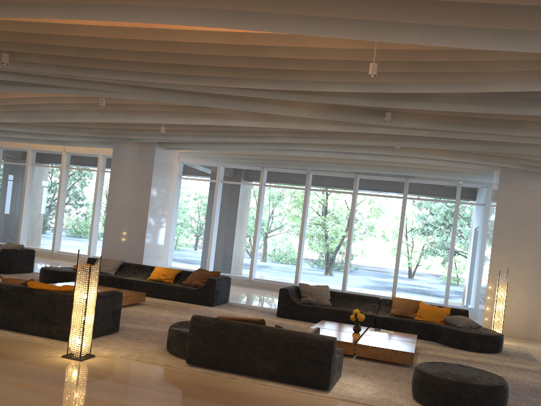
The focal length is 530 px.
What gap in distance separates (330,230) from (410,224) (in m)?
2.23

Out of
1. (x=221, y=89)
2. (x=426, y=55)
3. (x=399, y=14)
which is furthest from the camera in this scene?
(x=221, y=89)

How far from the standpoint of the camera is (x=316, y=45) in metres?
6.26

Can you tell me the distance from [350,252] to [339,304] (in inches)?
178

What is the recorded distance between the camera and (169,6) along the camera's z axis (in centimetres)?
524

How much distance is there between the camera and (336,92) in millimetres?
7337

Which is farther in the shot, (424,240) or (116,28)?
(424,240)

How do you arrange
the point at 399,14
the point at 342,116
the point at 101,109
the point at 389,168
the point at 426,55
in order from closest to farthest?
the point at 399,14 → the point at 426,55 → the point at 342,116 → the point at 101,109 → the point at 389,168

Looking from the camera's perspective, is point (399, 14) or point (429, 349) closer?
point (399, 14)

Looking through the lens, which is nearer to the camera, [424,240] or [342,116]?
[342,116]

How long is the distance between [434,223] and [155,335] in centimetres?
920

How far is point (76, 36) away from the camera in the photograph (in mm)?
7117

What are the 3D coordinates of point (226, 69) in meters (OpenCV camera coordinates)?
(-0.57, -1.74, 7.05)

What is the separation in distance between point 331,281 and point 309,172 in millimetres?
3154

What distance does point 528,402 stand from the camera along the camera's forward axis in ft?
19.1

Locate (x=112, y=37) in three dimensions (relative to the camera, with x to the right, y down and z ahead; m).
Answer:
(-1.99, -2.08, 6.86)

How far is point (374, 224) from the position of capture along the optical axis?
1457 centimetres

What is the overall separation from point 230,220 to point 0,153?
8794 mm

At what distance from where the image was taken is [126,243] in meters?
13.8

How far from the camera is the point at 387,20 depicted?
471cm

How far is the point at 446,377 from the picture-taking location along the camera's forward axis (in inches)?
202

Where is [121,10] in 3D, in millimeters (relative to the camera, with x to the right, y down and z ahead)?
(-1456, -1876, 5331)

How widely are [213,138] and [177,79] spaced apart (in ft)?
14.2
